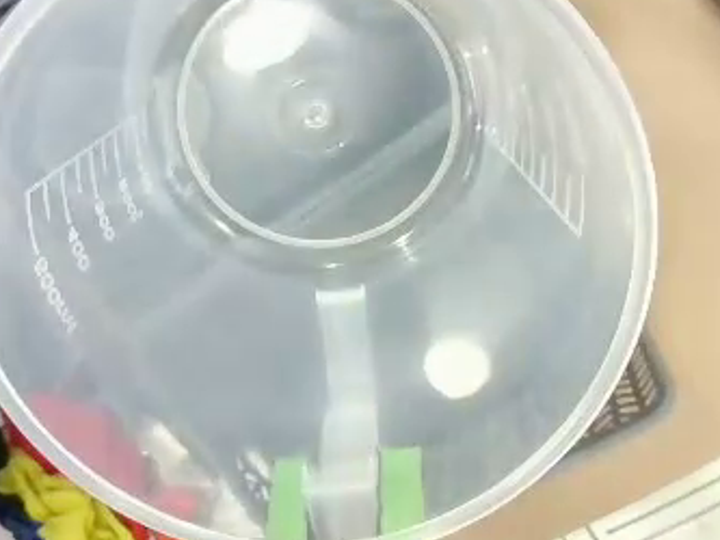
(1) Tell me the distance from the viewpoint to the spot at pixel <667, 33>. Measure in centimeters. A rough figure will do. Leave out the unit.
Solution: 50
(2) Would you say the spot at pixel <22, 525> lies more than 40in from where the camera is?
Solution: yep
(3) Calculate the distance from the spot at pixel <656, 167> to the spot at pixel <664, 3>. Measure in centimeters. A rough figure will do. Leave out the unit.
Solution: 12
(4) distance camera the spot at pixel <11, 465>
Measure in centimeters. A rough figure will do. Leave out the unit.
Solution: 160
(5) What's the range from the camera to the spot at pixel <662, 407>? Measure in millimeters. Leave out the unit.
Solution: 452
